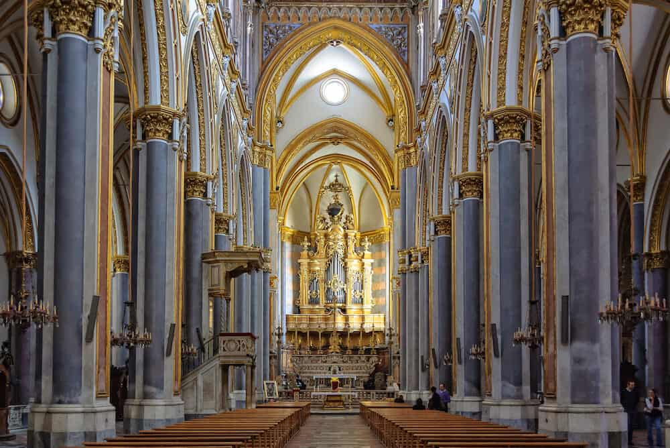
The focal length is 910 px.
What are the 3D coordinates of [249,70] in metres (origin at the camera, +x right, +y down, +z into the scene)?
(-3.22, -5.78, 34.38)

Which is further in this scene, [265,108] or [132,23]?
[265,108]

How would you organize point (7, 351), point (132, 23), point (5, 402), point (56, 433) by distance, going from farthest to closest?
1. point (7, 351)
2. point (5, 402)
3. point (132, 23)
4. point (56, 433)

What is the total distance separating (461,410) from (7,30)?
14.0m

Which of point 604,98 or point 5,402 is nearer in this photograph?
point 604,98

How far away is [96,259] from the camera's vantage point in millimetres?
12477

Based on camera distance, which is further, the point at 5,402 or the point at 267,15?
the point at 267,15

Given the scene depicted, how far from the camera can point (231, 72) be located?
2734cm

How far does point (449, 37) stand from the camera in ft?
84.4

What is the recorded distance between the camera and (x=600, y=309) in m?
12.5

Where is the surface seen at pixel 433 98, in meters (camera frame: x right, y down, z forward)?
(3.19, -4.08, 29.61)

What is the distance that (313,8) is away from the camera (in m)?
36.0

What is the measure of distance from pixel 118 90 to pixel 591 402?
18.3m

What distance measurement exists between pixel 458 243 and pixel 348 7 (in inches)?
606

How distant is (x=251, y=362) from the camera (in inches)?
901

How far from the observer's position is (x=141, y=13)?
17.6 meters

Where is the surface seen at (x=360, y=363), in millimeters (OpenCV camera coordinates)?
(1328, 7350, 48156)

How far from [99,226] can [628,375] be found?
35.7 ft

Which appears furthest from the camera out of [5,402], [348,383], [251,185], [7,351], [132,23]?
[348,383]

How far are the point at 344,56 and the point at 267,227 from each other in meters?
8.12

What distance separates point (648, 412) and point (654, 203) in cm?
890

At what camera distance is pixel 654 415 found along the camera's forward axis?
55.7ft

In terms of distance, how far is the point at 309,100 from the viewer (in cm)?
4309
